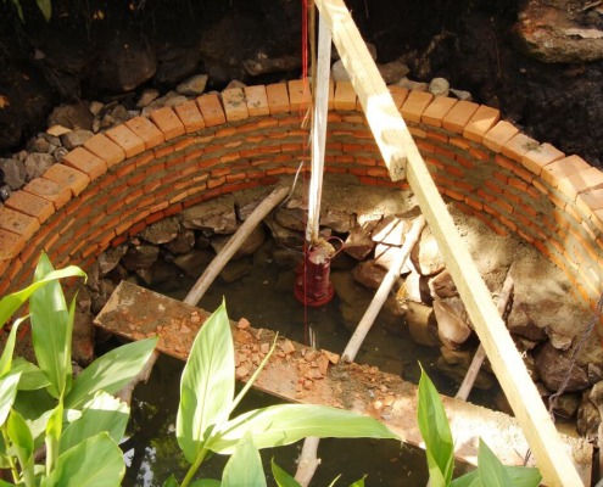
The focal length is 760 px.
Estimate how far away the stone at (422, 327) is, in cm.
353.7
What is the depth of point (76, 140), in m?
3.398
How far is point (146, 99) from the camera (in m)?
3.622
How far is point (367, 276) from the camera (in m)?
3.631
